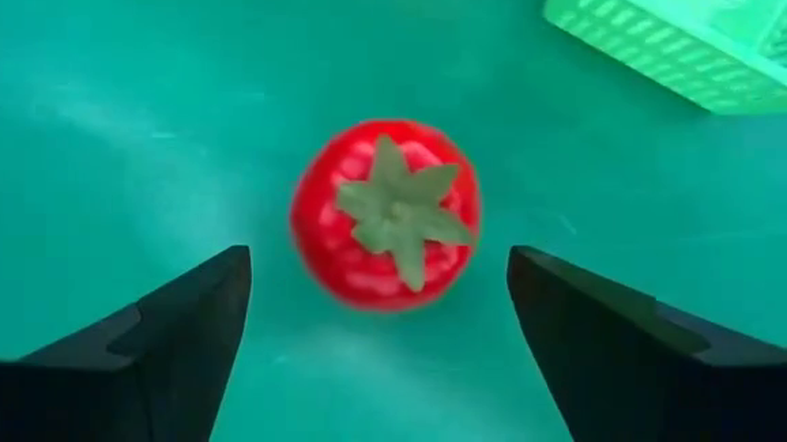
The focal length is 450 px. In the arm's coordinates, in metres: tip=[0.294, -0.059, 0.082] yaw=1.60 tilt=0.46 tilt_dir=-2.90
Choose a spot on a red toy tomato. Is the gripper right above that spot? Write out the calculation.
Red toy tomato: at (386, 208)
Going straight down, the gripper lands at: (392, 262)
Error right in the picture ≈ -0.003 m
Error up in the picture ≈ 0.016 m
Picture right, in the arm's axes = (cos(yaw), sin(yaw)) = (cos(1.60), sin(1.60)) = (-0.029, 1.000)
Picture up, in the arm's axes = (-sin(yaw), cos(yaw)) = (-1.000, -0.029)
Move = error right × picture right + error up × picture up = -0.003 × (-0.029, 1.000) + 0.016 × (-1.000, -0.029) = (-0.016, -0.003) m
New position = tip + move = (0.294, -0.059) + (-0.016, -0.003) = (0.278, -0.062) m
Length of the move = √((-0.016)² + (-0.003)²) = 0.016 m
Lined up (within 0.02 m)? 0.016 < 0.02, so yes
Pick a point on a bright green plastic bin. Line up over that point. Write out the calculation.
Bright green plastic bin: at (688, 22)
Going straight down, the gripper lands at: (392, 262)
Error right in the picture ≈ 0.096 m
Error up in the picture ≈ 0.077 m
Picture right, in the arm's axes = (cos(yaw), sin(yaw)) = (cos(1.60), sin(1.60)) = (-0.029, 1.000)
Picture up, in the arm's axes = (-sin(yaw), cos(yaw)) = (-1.000, -0.029)
Move = error right × picture right + error up × picture up = 0.096 × (-0.029, 1.000) + 0.077 × (-1.000, -0.029) = (-0.080, 0.094) m
New position = tip + move = (0.294, -0.059) + (-0.080, 0.094) = (0.214, 0.035) m
Length of the move = √((-0.080)² + 0.094²) = 0.123 m
Lined up already (within 0.02 m)? 0.123 ≥ 0.02, so no
